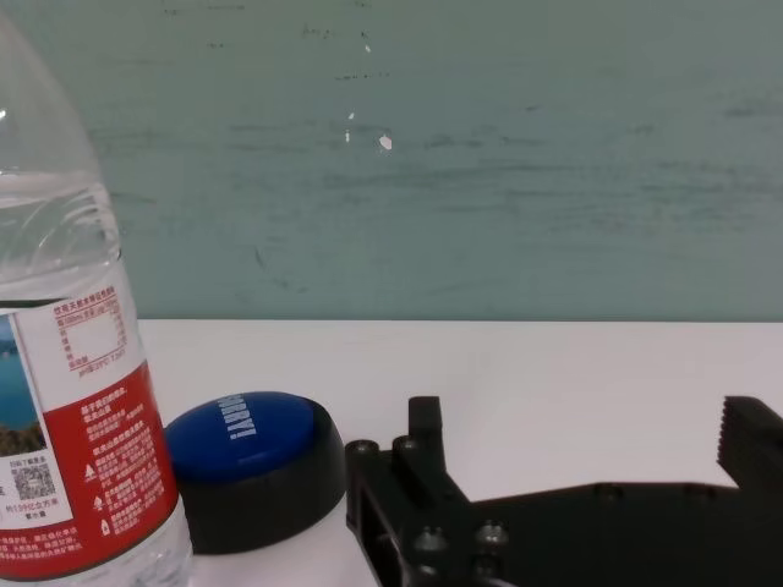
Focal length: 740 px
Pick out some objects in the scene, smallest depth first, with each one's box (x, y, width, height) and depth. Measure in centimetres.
clear plastic water bottle: [0, 13, 191, 574]; 22.3 cm
blue and black button: [166, 391, 179, 163]; 28.6 cm

